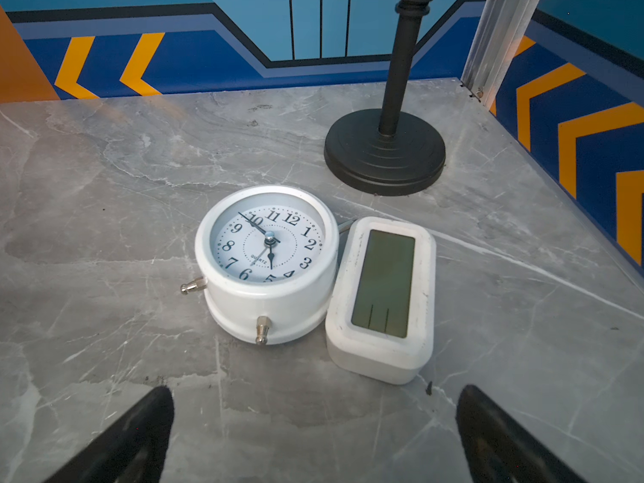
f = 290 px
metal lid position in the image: metal lid not found
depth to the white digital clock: 0.16 m
